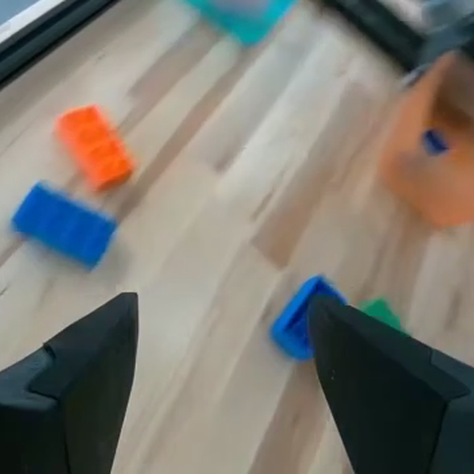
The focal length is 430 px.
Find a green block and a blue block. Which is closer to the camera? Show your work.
Green block: at (378, 304), depth ≈ 36.0 cm
Blue block: at (53, 219), depth ≈ 29.3 cm
Compare the depths: 29.3 < 36.0
Answer: blue block
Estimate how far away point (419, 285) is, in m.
0.427
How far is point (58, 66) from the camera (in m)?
0.363
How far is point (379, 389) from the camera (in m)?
0.075
